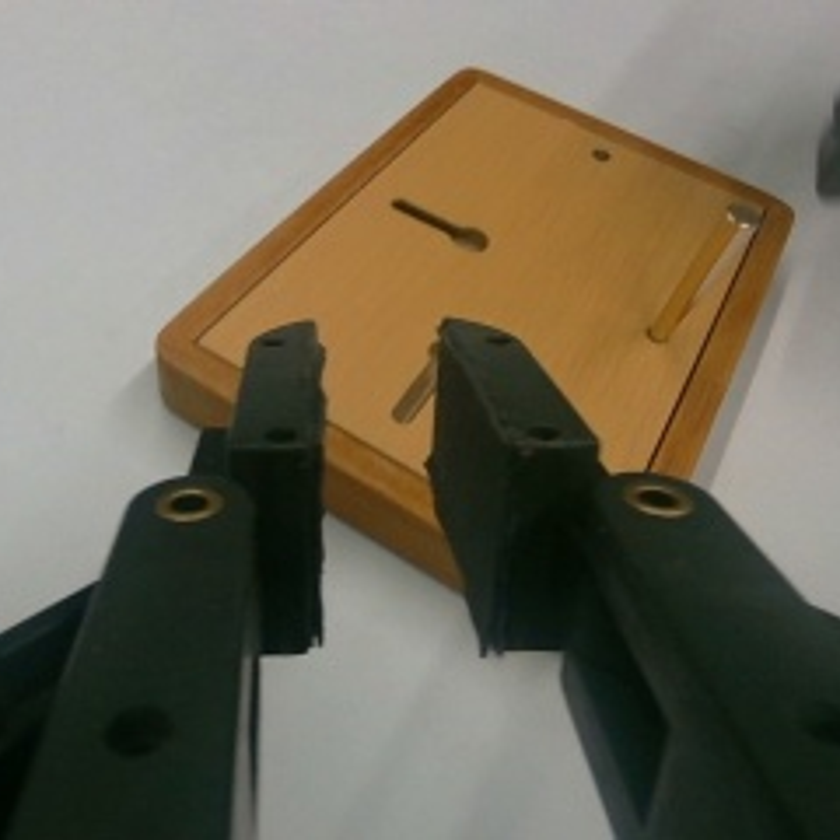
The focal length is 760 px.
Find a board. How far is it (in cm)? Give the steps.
Location: (533, 246)
Edges: (304, 200), (720, 460)
Apparent size = sqrt((720 - 304)^2 + (460 - 200)^2) = 491 px
True size: about 13.5 cm
Distance from the camera = focal length * true size / apparent size = 760 * 13.5 / 491 = 20.9 cm
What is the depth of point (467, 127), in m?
0.249
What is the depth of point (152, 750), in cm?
5.2
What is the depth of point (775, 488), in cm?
20.0
